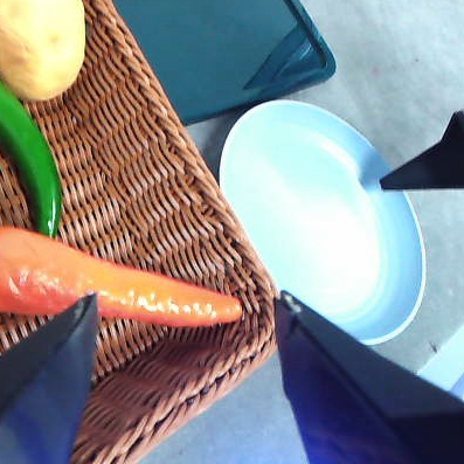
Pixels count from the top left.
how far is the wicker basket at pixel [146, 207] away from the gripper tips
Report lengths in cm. 19.6
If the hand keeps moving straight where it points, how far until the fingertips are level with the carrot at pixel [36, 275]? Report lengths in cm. 11.1
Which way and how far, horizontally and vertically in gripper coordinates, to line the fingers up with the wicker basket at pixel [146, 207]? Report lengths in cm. left by 2.5 / down by 4.5
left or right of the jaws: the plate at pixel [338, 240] right
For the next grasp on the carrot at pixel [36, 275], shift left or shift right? left
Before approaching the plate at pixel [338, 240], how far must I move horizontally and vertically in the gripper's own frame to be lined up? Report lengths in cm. right by 12.2 / down by 10.8
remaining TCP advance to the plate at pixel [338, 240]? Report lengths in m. 0.279
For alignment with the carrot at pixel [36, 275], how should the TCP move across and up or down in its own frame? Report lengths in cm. left by 7.2 / down by 5.0
